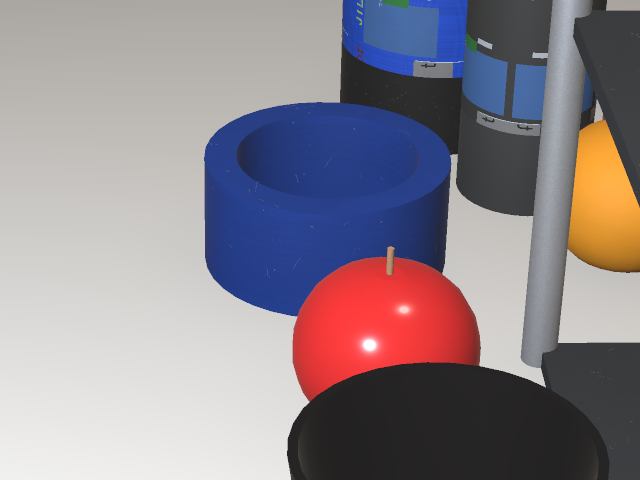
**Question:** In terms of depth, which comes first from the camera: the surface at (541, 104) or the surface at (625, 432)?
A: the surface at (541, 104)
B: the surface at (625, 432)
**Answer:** B

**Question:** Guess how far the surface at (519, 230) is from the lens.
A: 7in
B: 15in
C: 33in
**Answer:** C

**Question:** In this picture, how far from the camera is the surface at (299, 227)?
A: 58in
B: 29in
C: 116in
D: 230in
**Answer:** B

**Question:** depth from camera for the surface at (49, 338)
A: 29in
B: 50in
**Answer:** A

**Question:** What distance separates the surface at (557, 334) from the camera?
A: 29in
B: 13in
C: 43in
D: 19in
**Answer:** A

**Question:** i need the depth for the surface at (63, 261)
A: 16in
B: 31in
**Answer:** B

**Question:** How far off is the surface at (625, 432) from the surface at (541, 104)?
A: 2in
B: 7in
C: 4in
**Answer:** B

